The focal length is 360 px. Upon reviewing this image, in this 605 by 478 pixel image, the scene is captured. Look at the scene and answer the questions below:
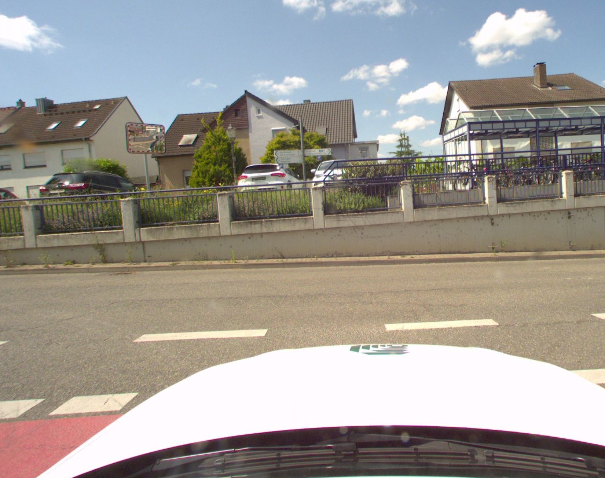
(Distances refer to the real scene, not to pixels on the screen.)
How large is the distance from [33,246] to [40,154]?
31.2 m

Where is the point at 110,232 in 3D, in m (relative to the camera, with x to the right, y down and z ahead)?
(-4.99, -0.22, 10.86)

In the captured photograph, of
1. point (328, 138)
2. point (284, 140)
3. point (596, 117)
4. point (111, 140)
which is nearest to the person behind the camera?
point (596, 117)

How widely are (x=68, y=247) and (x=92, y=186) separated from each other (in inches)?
99.3

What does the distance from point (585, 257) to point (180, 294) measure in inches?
419

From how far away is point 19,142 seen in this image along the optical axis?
36.9m

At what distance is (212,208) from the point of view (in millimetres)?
11009

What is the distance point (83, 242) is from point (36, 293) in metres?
3.05

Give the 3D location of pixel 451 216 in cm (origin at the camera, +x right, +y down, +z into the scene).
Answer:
(439, -63, 979)

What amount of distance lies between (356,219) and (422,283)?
134 inches

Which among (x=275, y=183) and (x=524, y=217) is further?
(x=275, y=183)

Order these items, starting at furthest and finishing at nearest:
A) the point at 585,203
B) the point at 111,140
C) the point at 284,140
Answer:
1. the point at 111,140
2. the point at 284,140
3. the point at 585,203

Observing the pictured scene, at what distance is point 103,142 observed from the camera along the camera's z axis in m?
36.4

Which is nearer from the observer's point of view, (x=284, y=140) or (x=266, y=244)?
(x=266, y=244)

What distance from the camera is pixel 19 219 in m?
12.2

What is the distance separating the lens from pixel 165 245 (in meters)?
10.8

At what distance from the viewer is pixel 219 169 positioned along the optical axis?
2551cm

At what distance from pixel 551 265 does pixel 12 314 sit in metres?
11.0

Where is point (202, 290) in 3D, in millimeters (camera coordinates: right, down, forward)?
(-1818, 948, 7511)

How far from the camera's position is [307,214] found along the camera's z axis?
34.2 ft

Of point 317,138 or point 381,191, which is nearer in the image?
point 381,191

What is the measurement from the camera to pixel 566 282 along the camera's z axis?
6.41 m

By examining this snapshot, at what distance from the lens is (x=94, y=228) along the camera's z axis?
11.1 m
